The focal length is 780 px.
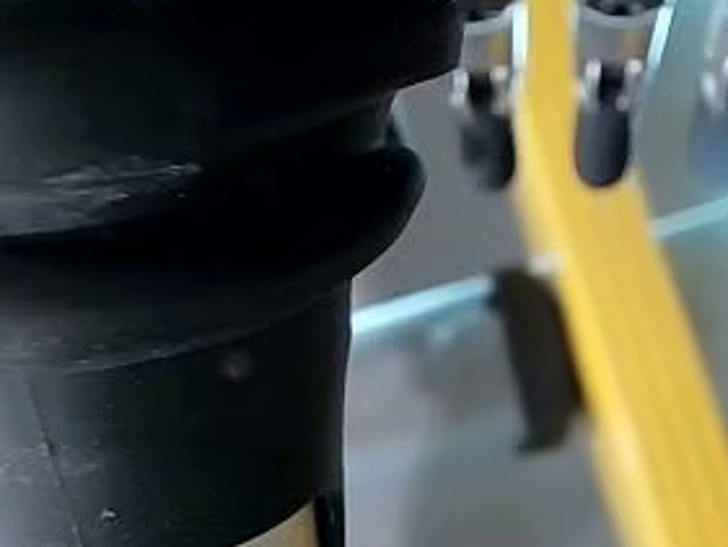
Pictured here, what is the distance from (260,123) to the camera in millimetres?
60

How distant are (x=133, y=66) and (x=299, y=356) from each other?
0.032 m

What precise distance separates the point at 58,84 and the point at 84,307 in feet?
0.056

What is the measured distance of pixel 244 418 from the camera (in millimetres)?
76

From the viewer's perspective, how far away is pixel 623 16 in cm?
13.7

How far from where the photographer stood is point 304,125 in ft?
0.207

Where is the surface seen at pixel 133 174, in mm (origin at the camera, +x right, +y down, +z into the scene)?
(-16, -7, 60)

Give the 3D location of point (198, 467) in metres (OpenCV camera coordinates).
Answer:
(-0.015, 0.018, 0.076)

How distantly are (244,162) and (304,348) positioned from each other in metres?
0.020

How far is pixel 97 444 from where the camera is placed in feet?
0.238

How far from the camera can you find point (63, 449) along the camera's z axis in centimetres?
7.2

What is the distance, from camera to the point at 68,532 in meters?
0.078

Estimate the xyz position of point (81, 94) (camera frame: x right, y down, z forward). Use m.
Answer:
(-0.018, -0.012, 0.055)

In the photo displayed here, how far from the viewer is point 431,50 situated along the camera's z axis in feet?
0.231

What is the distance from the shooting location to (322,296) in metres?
0.073
